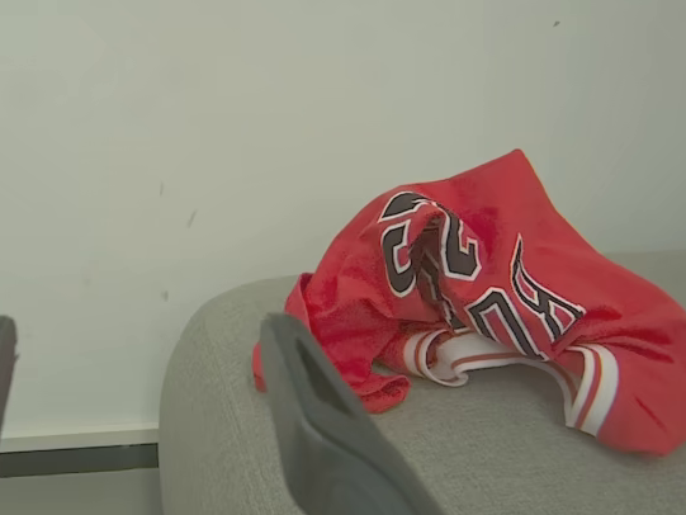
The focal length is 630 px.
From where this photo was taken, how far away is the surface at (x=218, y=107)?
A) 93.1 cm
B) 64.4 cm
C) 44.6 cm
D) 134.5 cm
B

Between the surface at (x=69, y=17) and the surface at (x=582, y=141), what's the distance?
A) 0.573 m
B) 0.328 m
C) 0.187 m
A

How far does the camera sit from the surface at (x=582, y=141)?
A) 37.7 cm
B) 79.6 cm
B

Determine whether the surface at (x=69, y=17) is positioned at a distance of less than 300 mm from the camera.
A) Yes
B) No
B

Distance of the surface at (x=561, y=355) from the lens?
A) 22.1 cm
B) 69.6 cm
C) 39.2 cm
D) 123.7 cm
C

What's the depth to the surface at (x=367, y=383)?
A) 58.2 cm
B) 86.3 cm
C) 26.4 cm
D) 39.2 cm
D

